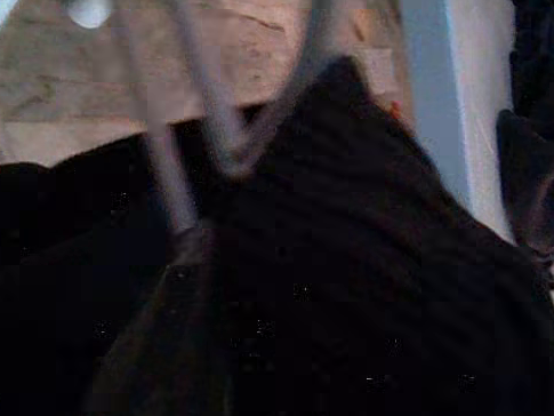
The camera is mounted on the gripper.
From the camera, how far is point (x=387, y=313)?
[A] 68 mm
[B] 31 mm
A

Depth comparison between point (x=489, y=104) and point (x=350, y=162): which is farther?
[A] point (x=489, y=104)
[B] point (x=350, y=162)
A

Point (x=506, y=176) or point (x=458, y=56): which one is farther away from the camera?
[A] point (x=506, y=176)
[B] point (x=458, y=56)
A

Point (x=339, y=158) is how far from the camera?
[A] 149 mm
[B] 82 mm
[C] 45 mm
B

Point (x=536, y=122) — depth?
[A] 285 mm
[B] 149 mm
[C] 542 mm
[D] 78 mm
C

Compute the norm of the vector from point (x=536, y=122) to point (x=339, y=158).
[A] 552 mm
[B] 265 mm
A

